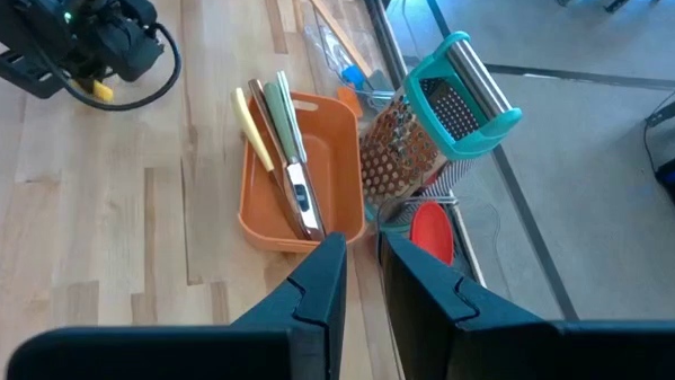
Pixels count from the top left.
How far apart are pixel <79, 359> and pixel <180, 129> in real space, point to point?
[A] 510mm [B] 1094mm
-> [A]
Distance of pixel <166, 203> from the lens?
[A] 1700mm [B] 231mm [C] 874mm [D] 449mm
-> [D]
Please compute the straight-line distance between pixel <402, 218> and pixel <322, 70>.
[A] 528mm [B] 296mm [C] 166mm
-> [B]
